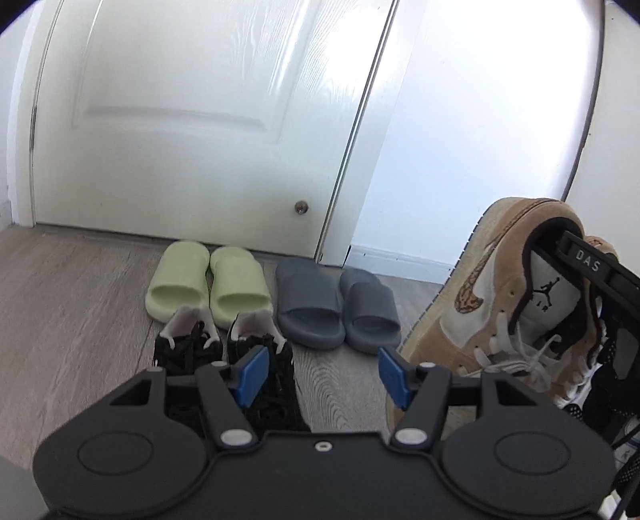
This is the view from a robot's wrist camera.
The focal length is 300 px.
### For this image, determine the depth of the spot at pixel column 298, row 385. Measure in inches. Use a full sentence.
The estimated depth of the spot at pixel column 298, row 385 from the camera is 15.5 in.

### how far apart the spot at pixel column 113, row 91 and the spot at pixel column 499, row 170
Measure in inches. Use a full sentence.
The vector from the spot at pixel column 113, row 91 to the spot at pixel column 499, row 170 has a length of 39.2 in.

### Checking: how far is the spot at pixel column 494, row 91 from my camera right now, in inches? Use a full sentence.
The depth of the spot at pixel column 494, row 91 is 22.6 in.

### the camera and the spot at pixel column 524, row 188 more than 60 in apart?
no

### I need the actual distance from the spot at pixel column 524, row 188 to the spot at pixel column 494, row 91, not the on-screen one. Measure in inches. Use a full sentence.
The distance separating the spot at pixel column 524, row 188 and the spot at pixel column 494, row 91 is roughly 13.0 in.

